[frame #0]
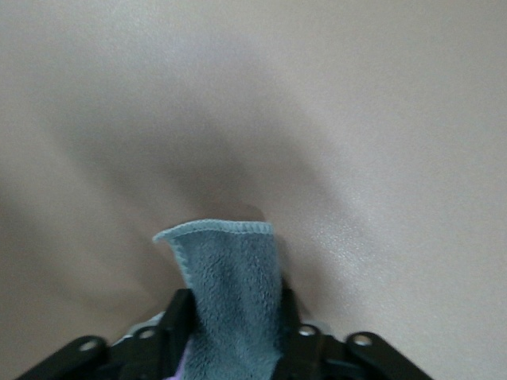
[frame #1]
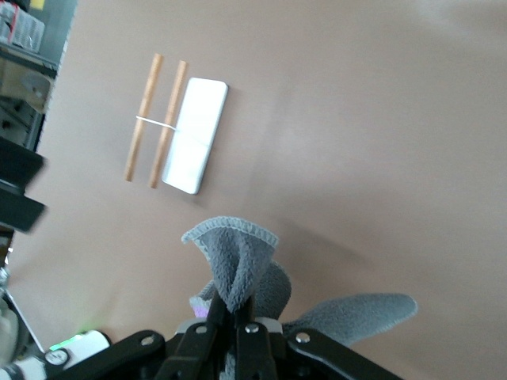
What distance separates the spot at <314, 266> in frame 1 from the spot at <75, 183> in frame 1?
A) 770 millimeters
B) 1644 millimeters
A

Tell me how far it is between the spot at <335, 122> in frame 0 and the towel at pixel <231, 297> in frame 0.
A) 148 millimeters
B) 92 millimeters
B

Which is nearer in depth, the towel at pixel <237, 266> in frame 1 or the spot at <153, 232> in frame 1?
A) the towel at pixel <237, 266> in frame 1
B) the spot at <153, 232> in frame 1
A

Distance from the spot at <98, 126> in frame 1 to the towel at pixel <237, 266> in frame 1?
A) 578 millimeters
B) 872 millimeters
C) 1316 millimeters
B

